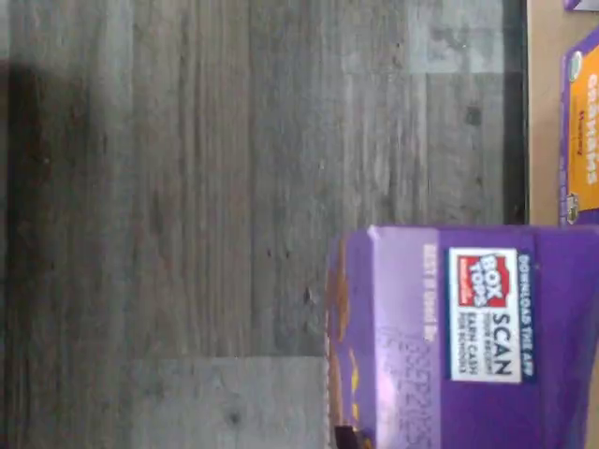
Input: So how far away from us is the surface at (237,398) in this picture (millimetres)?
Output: About 490 millimetres from the camera.
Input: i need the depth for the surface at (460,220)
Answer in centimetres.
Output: The depth is 49.4 centimetres.
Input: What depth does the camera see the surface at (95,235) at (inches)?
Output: It's 19.5 inches away.
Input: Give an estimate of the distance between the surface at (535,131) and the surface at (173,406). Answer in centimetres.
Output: It comes to 37.1 centimetres.
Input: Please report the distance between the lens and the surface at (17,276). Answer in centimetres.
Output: That's 49.5 centimetres.
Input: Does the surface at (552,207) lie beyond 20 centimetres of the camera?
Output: Yes
